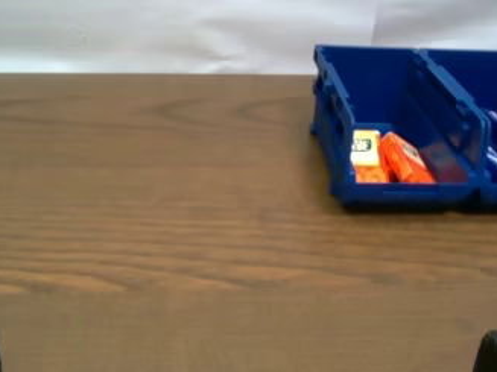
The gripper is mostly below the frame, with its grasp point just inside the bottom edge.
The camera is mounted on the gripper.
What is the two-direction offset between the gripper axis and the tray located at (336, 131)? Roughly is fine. right 7 cm, down 7 cm
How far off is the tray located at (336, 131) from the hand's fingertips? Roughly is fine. 32 cm
